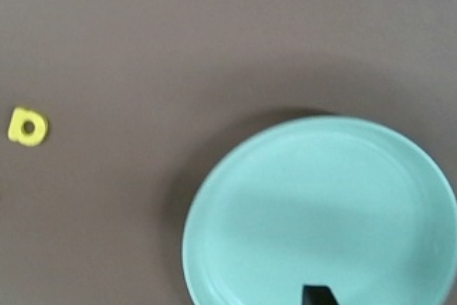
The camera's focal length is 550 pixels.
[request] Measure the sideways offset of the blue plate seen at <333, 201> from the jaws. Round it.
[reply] right 0.12 meters
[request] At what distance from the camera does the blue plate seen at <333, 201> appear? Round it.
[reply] 0.40 meters
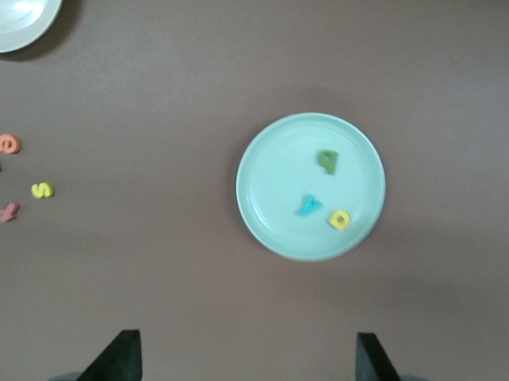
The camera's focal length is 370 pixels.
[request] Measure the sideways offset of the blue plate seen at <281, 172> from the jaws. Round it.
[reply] right 0.02 meters
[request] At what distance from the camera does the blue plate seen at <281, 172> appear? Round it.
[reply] 0.51 meters
